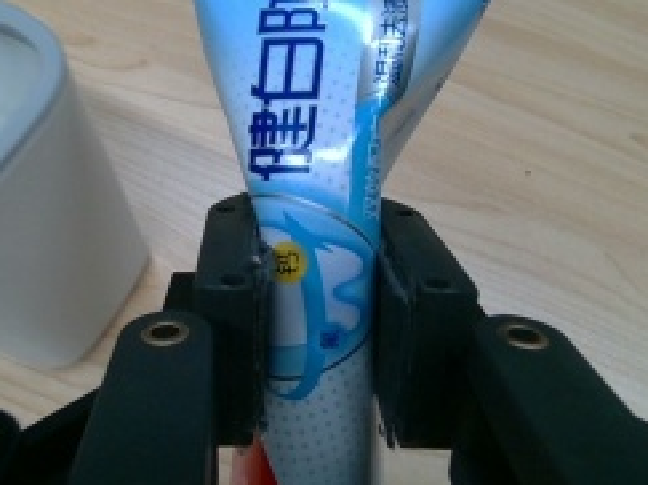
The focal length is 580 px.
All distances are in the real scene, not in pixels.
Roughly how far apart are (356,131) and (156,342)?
41 mm

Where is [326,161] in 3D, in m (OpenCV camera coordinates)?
(0.000, -0.012, 0.085)

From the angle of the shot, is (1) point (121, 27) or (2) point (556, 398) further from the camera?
(1) point (121, 27)

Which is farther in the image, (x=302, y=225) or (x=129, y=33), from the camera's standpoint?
(x=129, y=33)

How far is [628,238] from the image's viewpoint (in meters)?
0.247

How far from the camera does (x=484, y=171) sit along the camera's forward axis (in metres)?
0.257

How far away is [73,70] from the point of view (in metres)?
0.271

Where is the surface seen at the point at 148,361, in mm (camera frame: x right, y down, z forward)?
(-20, 14, 66)

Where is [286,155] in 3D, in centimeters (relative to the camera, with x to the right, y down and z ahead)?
(-0.6, -1.3, 8.5)

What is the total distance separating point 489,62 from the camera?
11.12 inches

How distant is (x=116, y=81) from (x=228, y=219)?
21.0 centimetres

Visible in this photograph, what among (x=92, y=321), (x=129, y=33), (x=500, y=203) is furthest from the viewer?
(x=129, y=33)

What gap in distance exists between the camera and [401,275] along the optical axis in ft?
0.271

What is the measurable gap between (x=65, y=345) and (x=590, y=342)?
0.192m

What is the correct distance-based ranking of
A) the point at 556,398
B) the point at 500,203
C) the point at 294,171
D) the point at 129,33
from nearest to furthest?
the point at 556,398 < the point at 294,171 < the point at 500,203 < the point at 129,33

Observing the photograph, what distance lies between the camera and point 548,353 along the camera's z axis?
0.072m

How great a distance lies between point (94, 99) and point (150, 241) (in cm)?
8.2

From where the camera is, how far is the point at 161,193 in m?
0.246

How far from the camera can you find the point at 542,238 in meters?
0.245

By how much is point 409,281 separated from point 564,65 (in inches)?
9.64

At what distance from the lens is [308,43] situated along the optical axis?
0.270 feet

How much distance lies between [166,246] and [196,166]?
0.130 ft
